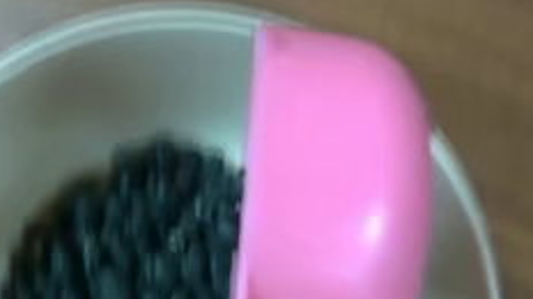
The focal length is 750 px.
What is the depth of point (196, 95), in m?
0.23
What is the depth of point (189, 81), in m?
0.23
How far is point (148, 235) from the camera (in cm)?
23.9
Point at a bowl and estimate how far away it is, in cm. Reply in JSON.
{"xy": [136, 74], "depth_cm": 22.6}
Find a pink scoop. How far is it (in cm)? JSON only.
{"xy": [336, 205], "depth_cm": 12.6}
